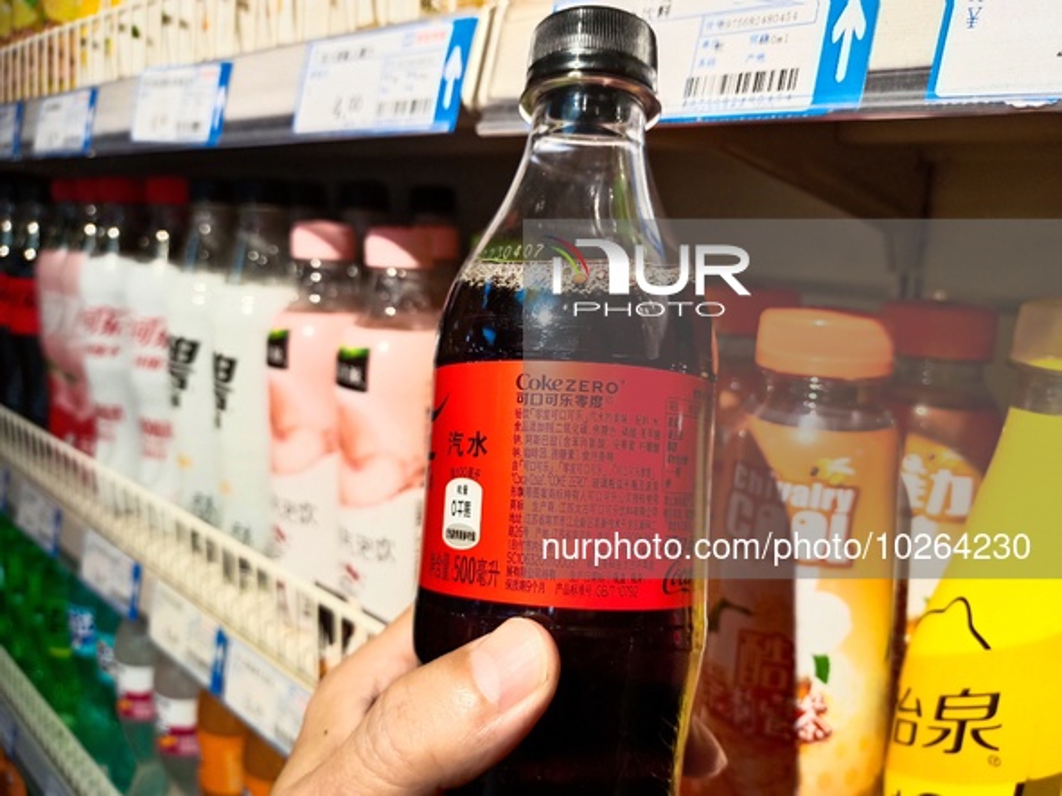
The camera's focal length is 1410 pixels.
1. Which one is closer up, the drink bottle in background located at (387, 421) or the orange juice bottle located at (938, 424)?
the orange juice bottle
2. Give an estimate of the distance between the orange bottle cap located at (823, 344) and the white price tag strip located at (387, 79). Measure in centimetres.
18.6 centimeters
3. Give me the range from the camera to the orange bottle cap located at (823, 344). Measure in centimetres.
42.7 centimeters
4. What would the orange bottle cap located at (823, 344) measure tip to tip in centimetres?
4.1 centimeters
